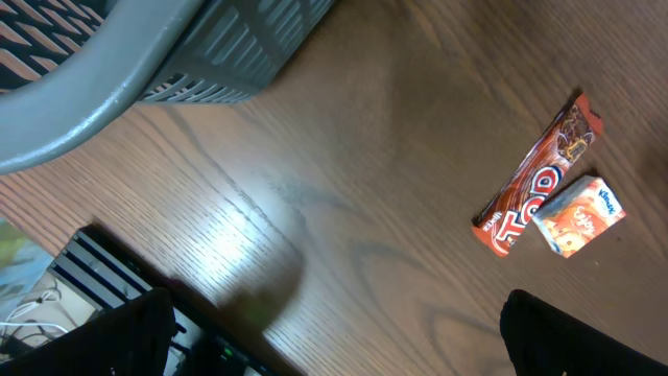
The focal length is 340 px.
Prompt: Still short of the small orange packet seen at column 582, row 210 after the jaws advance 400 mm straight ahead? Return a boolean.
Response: False

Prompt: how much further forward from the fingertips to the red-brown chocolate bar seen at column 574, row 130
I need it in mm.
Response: Approx. 258 mm

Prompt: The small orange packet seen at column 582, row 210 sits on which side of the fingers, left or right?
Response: Right

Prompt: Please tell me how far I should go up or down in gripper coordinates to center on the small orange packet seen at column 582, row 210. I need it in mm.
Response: 94 mm down

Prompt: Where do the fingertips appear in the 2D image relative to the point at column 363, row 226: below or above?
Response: Below

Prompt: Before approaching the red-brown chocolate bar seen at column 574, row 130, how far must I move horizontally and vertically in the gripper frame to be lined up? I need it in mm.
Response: 238 mm to the right, 23 mm down

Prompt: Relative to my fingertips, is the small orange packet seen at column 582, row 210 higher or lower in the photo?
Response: Higher

